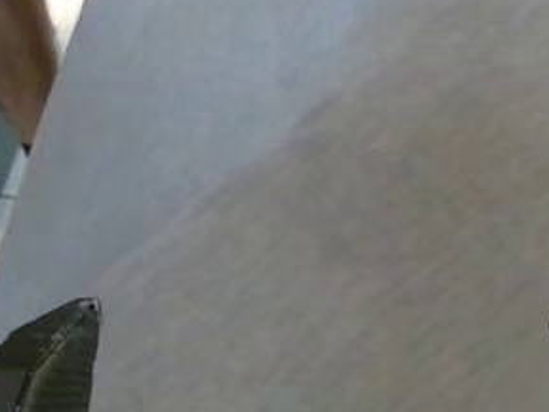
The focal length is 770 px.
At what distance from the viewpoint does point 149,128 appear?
511 mm

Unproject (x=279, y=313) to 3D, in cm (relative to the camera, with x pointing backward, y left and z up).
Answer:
(-37.0, -0.2, -5.2)

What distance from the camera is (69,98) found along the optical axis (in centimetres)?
55.3

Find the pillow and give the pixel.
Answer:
(475, 273)

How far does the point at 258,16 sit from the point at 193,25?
0.049 m

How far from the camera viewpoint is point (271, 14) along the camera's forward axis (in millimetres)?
538

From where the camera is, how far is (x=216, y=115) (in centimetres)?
49.6

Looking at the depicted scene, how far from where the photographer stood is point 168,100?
521 mm

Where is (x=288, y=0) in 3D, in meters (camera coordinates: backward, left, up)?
(-0.540, -0.009, 0.141)

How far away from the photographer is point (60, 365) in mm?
91

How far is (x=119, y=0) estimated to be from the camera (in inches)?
23.25

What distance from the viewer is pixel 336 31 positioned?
1.665 feet
